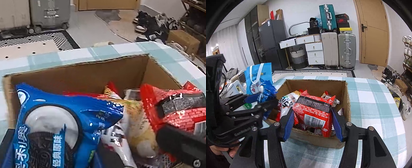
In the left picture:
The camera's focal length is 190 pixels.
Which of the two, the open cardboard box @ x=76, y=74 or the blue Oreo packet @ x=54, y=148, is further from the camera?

The open cardboard box

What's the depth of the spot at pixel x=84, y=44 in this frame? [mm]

Approximately 1621 mm

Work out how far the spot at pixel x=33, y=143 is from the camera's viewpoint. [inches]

Approximately 3.6 in

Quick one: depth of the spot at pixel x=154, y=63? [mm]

Approximately 262 mm

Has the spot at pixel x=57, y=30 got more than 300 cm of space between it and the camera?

No

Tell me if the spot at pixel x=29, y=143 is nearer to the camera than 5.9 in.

Yes

